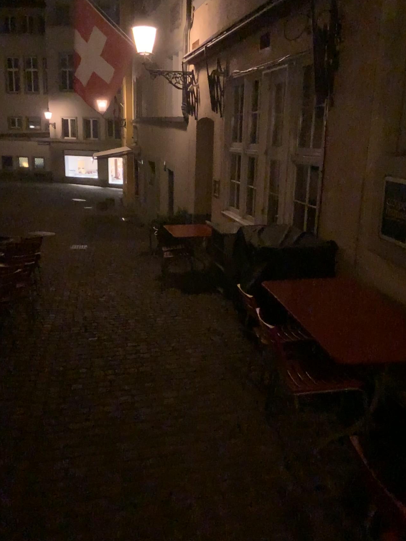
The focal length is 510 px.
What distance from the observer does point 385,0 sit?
139 inches

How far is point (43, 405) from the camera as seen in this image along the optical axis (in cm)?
353

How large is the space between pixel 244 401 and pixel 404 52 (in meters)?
2.60

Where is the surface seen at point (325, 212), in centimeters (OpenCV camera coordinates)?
(115, -54, 476)

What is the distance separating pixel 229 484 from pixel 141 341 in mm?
2381

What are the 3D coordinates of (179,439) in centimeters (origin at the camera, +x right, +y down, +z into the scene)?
(-14, 100, 307)

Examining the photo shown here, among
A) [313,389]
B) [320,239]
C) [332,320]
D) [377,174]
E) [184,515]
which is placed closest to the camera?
[184,515]

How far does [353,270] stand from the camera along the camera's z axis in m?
4.26

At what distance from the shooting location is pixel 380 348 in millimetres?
2701

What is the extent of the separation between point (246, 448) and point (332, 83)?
3.16 m

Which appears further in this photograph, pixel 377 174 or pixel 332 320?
pixel 377 174

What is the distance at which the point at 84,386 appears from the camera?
3836mm

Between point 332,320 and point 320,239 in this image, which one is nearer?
point 332,320

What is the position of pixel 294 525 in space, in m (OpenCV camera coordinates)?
(0.41, 1.14, 2.32)

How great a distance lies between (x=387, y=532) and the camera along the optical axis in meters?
1.51

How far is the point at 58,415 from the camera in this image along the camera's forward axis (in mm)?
3394

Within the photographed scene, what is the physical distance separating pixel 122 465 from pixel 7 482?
0.59m

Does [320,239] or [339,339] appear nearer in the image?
[339,339]

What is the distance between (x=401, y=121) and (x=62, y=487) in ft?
10.0

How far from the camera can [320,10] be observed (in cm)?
446

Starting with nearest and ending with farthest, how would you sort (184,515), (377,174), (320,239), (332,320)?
(184,515) < (332,320) < (377,174) < (320,239)

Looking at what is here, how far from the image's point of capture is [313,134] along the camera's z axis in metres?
4.85

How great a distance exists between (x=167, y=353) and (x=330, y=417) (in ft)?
5.52
